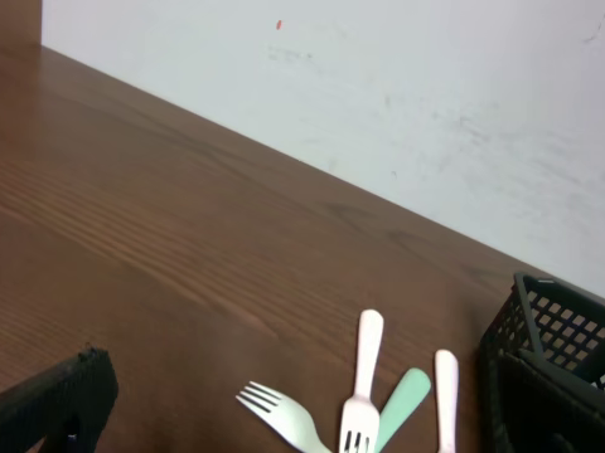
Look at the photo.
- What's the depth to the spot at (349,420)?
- about 0.29 meters
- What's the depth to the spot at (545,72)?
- about 0.48 meters
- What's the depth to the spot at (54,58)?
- about 0.61 meters
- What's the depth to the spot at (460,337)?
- about 0.42 meters
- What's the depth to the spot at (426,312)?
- about 0.44 meters
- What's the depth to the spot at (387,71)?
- about 0.53 meters
